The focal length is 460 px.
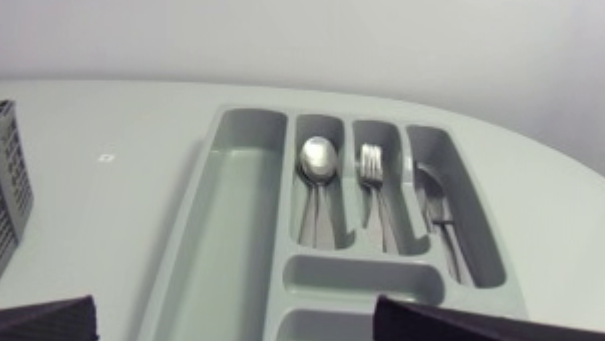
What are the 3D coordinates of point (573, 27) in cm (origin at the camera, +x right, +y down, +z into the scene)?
(50.2, -26.1, 69.7)

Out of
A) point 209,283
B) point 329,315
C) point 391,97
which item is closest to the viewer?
point 329,315

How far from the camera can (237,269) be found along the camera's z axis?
382 mm

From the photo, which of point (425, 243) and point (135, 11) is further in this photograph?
point (135, 11)

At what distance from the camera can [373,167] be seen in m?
0.526

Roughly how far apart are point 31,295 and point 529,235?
50.8 cm

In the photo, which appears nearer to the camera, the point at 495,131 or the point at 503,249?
the point at 503,249

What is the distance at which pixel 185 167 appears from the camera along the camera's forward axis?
0.519 metres

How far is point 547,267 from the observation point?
0.423 m

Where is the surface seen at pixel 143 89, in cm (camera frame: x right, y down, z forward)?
(-25.9, -13.6, 71.0)

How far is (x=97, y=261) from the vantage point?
37.2 centimetres

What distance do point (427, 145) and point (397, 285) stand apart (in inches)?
9.35

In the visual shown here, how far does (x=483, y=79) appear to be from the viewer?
0.759 meters

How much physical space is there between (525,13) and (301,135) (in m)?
0.485

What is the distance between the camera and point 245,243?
1.355 feet

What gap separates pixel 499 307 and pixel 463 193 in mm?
163

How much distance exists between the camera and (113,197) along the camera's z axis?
454 millimetres

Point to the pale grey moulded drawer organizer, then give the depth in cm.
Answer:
(221,257), 39.2 cm
